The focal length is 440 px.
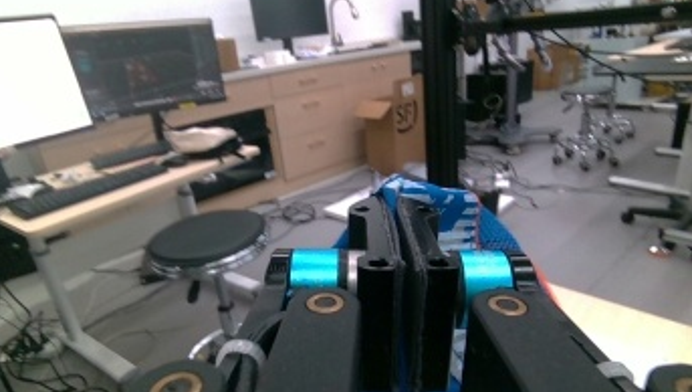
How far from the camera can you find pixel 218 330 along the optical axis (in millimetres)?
1666

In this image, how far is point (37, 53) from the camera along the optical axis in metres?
1.35

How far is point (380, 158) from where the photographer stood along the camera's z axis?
3.08 metres

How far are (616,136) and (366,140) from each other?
1912mm

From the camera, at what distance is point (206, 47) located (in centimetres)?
177.6

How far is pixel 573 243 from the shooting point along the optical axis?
6.522ft

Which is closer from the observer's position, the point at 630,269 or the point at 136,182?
the point at 136,182

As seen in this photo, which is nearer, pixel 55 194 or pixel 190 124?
pixel 55 194

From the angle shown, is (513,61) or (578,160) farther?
(513,61)

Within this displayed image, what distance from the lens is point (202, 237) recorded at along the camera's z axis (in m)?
1.13

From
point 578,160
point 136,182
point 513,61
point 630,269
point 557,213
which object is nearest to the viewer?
point 136,182

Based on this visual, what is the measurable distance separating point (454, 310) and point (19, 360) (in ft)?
6.61

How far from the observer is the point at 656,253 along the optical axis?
1.83 metres

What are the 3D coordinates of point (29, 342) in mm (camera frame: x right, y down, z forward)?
(-1201, 555, 1627)

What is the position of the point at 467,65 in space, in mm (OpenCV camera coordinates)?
(1057, -1134, 3868)

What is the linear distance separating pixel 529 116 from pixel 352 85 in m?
1.80

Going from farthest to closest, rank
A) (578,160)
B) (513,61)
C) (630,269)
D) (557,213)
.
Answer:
(513,61)
(578,160)
(557,213)
(630,269)

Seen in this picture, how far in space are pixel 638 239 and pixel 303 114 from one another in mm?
2036

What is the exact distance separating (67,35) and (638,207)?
8.163 ft

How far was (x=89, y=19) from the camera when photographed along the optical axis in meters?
2.45

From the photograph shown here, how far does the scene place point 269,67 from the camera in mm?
2749

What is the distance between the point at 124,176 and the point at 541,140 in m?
3.13

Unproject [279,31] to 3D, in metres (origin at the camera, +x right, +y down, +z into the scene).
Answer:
(-0.472, -1.161, 3.145)
